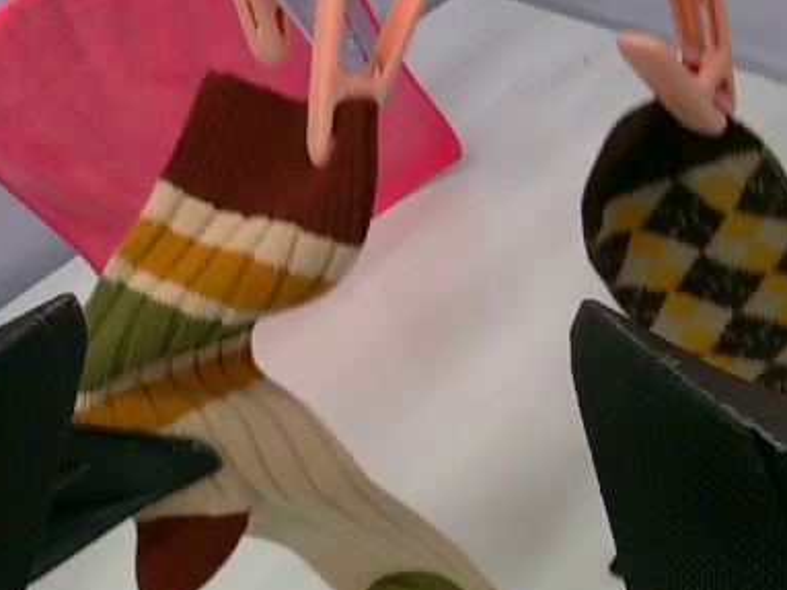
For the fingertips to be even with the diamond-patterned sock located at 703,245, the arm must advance 81 millimeters.
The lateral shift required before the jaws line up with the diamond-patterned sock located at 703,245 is 121 millimeters to the right.
